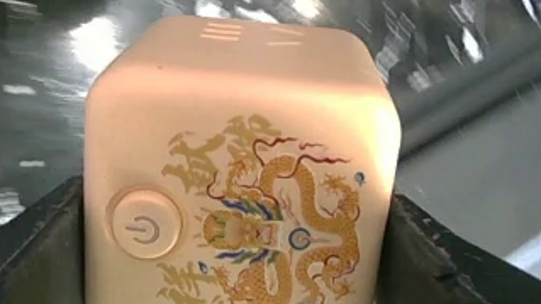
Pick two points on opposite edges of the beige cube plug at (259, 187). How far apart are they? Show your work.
Physical size ≈ 5.4 cm
Endpoints: (85, 170), (389, 201)
Size in the image = sqrt((389 - 85)^2 + (201 - 170)^2) = 306 px
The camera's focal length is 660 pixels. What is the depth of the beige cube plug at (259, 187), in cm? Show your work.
Depth = focal length * physical size / size in the image = 660 * 5.4 / 306 = 11.6 cm
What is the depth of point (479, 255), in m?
0.10
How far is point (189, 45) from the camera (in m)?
0.13
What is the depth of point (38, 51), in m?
0.23
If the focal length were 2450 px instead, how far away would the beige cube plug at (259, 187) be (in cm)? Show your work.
Depth = focal length * physical size / size in the image = 2450 * 5.4 / 306 = 43.2 cm
